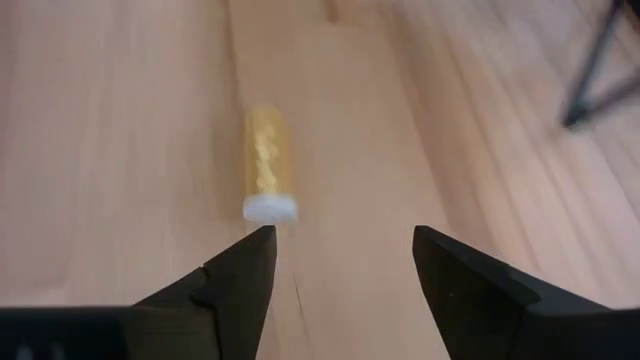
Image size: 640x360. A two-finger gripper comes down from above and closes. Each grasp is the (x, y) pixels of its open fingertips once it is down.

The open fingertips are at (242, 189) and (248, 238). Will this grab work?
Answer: No

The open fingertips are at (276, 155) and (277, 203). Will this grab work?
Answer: No

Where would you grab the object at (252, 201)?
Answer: [[264, 179], [270, 241]]

